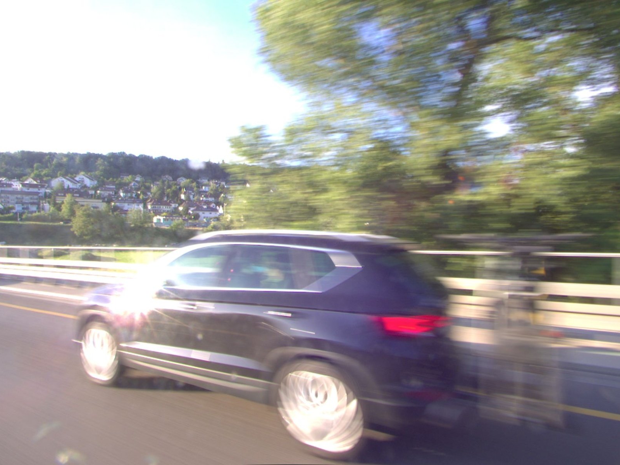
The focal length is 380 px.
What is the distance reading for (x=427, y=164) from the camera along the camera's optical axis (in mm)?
16870

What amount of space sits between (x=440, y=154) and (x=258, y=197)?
10019mm

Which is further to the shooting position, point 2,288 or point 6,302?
point 2,288

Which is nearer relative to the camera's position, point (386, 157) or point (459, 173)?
point (459, 173)

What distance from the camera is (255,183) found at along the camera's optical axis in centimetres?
1996

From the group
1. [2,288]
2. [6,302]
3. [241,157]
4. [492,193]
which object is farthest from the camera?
[241,157]

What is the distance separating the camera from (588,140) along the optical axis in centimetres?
1935

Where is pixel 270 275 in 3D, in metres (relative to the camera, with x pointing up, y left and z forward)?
(-0.33, 0.31, 2.96)

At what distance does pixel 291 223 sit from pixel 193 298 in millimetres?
15951

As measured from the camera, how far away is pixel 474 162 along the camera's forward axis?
18.5 m

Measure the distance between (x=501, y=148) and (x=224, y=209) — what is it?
12838 millimetres

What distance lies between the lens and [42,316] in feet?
24.6

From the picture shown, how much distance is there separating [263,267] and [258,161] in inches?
610

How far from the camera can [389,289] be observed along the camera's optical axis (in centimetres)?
260

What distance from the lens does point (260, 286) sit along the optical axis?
3063 millimetres

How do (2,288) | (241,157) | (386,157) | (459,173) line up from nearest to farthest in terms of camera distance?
1. (2,288)
2. (241,157)
3. (459,173)
4. (386,157)

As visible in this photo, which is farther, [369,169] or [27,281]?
[369,169]

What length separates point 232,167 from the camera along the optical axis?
60.0ft

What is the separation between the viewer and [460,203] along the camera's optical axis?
1702cm

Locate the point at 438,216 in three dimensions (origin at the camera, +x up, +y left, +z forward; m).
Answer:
(0.67, -5.70, 17.26)

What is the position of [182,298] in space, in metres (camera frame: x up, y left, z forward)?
(-0.56, 1.13, 3.30)

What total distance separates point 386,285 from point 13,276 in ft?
51.9

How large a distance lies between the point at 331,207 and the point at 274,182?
3.27m
